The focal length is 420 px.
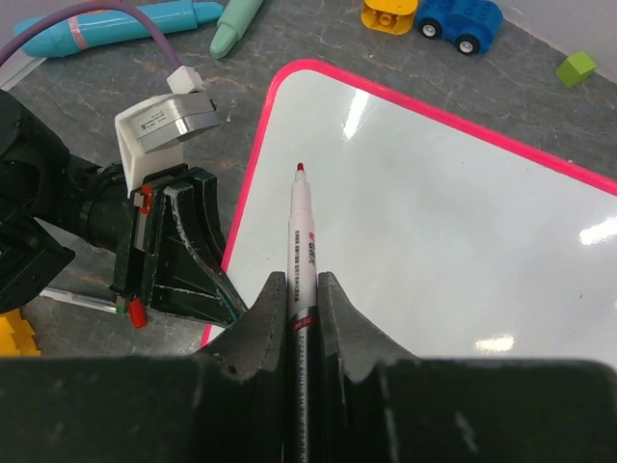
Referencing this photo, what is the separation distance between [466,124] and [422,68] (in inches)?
12.75

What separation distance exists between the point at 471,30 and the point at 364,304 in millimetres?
378

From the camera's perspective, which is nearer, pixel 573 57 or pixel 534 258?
pixel 534 258

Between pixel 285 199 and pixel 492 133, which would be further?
pixel 285 199

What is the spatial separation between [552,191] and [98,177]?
0.892ft

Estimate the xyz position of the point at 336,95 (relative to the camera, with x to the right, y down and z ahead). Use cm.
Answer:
(1.5, -7.1, 21.9)

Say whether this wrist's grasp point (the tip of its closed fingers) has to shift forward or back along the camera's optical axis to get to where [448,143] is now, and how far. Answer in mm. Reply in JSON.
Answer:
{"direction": "forward", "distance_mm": 60}

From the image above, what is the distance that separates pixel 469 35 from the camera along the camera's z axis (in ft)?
1.562

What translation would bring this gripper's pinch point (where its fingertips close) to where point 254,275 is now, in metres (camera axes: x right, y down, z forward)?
(-0.036, 0.013, 0.137)

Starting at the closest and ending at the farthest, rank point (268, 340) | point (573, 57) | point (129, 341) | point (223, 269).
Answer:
point (268, 340) → point (223, 269) → point (129, 341) → point (573, 57)

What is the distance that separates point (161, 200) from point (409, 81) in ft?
1.122

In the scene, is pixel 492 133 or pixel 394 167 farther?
pixel 394 167

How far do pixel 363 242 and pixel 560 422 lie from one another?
21.6 centimetres

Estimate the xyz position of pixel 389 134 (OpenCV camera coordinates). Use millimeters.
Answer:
(42, -50, 217)

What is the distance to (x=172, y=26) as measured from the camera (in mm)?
496

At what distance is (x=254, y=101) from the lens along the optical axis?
1.577ft

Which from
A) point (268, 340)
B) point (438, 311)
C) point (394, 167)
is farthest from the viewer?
point (438, 311)

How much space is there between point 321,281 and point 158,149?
175mm

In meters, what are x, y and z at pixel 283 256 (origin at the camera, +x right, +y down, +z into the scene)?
(-0.016, 0.016, 0.272)

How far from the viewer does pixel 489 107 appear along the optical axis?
0.474m

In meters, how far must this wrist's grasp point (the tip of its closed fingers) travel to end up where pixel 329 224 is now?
0.104

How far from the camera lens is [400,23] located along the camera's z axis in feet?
1.625

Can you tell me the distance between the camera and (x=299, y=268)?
0.130 meters

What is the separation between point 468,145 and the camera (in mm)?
207

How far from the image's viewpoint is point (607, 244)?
0.651ft

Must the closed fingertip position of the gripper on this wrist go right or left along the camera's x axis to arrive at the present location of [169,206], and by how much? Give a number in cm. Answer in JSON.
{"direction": "left", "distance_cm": 8.9}

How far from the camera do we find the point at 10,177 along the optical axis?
0.802 feet
